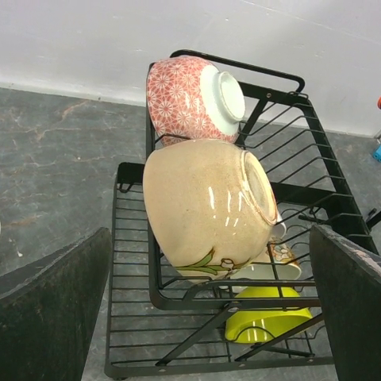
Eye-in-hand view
Distance the end effector must still advance to come level with the beige bowl at pixel (205, 206)? Answer: 5cm along the approach axis.
